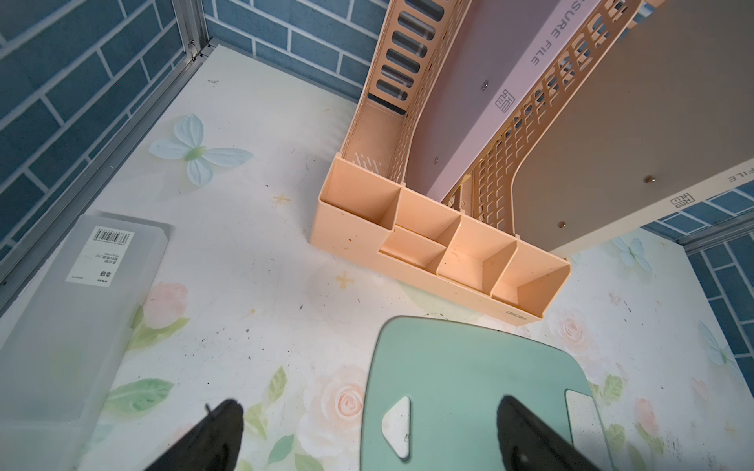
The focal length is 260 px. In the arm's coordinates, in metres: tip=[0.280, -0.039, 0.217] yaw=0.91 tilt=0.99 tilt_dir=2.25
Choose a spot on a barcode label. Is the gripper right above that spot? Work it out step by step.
Barcode label: at (119, 238)
Going straight down, the gripper lands at: (301, 402)
Error right in the picture ~ -0.195 m
Error up in the picture ~ 0.136 m
Picture right, in the arm's axes = (cos(yaw), sin(yaw)) = (cos(0.91), sin(0.91)) = (0.614, 0.790)
Picture up, in the arm's axes = (-sin(yaw), cos(yaw)) = (-0.790, 0.614)
Move = error right * picture right + error up * picture up = -0.195 * (0.614, 0.790) + 0.136 * (-0.790, 0.614) = (-0.227, -0.071) m
New position = tip + move = (0.280, -0.039) + (-0.227, -0.071) = (0.053, -0.110) m
Distance to move = sqrt((-0.227)**2 + (-0.071)**2) = 0.238 m
Lined up (within 0.02 m)? 0.238 >= 0.02, so no
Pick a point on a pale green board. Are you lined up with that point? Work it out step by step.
Pale green board: at (454, 365)
Going straight down, the gripper lands at: (301, 402)
Error right in the picture ~ 0.186 m
Error up in the picture ~ 0.036 m
Picture right, in the arm's axes = (cos(yaw), sin(yaw)) = (cos(0.91), sin(0.91)) = (0.614, 0.790)
Picture up, in the arm's axes = (-sin(yaw), cos(yaw)) = (-0.790, 0.614)
Move = error right * picture right + error up * picture up = 0.186 * (0.614, 0.790) + 0.036 * (-0.790, 0.614) = (0.086, 0.169) m
New position = tip + move = (0.280, -0.039) + (0.086, 0.169) = (0.366, 0.130) m
Distance to move = sqrt(0.086**2 + 0.169**2) = 0.190 m
Lined up (within 0.02 m)? 0.190 >= 0.02, so no
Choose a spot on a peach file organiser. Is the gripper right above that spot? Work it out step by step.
Peach file organiser: at (412, 238)
Going straight down, the gripper lands at: (301, 402)
Error right in the picture ~ 0.107 m
Error up in the picture ~ 0.163 m
Picture right, in the arm's axes = (cos(yaw), sin(yaw)) = (cos(0.91), sin(0.91)) = (0.614, 0.790)
Picture up, in the arm's axes = (-sin(yaw), cos(yaw)) = (-0.790, 0.614)
Move = error right * picture right + error up * picture up = 0.107 * (0.614, 0.790) + 0.163 * (-0.790, 0.614) = (-0.063, 0.185) m
New position = tip + move = (0.280, -0.039) + (-0.063, 0.185) = (0.217, 0.146) m
Distance to move = sqrt((-0.063)**2 + 0.185**2) = 0.195 m
Lined up (within 0.02 m)? 0.195 >= 0.02, so no
